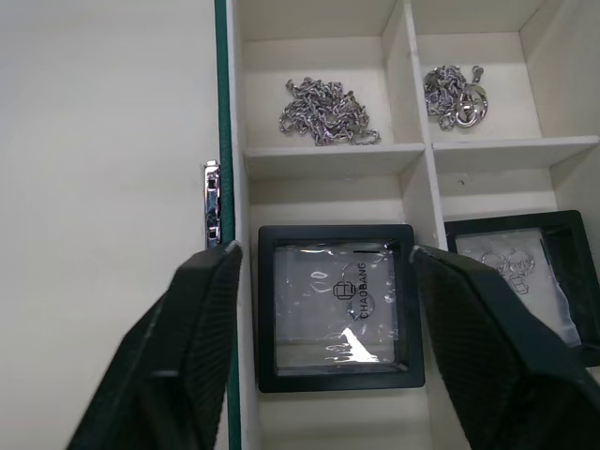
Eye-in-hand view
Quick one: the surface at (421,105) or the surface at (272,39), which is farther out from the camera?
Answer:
The surface at (272,39) is farther.
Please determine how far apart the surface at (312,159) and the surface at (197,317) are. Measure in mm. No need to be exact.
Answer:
Best guess: 102 mm.
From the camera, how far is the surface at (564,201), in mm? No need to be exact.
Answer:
That's 180 mm.
